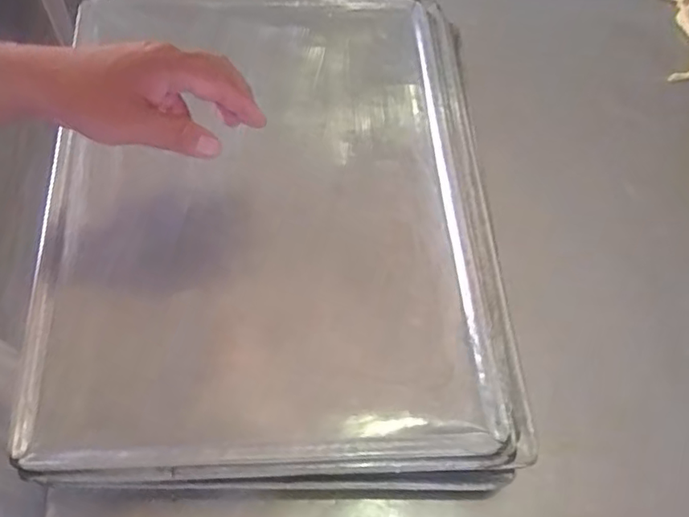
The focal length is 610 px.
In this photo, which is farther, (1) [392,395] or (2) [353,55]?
(2) [353,55]

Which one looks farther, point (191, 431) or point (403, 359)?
point (403, 359)

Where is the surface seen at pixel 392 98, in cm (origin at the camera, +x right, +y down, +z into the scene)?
(4.2, -14.4, 58.0)

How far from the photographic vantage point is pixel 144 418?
0.394m

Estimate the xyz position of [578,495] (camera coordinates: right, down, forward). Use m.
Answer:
(0.167, 0.170, 0.432)

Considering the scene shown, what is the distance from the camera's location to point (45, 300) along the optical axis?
0.426m

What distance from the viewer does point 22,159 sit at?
1.525m

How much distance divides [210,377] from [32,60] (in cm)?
22.8

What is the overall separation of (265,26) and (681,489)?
0.532 meters

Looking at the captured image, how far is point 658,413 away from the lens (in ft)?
1.542

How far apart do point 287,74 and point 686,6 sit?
1.546 feet

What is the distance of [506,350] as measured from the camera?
45.6 cm

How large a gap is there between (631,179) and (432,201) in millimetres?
231

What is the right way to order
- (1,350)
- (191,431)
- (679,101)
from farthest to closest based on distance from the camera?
(679,101)
(1,350)
(191,431)

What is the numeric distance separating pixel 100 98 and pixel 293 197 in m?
0.179

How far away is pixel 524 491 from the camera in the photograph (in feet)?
1.405

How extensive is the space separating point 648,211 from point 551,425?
236mm

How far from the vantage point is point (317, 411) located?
404mm

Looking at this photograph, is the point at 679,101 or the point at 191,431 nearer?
the point at 191,431

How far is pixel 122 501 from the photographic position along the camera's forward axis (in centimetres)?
39.1

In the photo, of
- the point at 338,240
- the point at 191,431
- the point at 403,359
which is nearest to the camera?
the point at 191,431

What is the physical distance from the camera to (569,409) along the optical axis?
472 millimetres

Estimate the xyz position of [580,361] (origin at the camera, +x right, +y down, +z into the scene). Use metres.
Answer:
(0.186, 0.083, 0.491)
